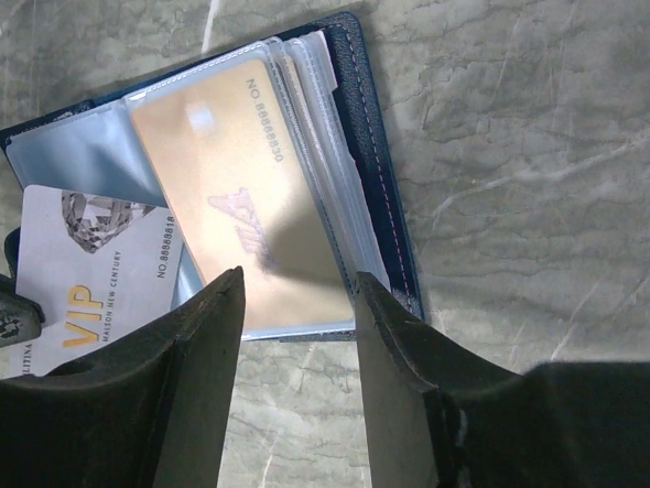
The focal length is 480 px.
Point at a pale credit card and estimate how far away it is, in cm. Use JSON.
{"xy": [101, 245], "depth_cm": 18.3}
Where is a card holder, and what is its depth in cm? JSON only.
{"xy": [354, 94], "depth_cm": 13.8}
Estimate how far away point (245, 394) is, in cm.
20.4
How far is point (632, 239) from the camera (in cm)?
12.6
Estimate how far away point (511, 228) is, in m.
0.138
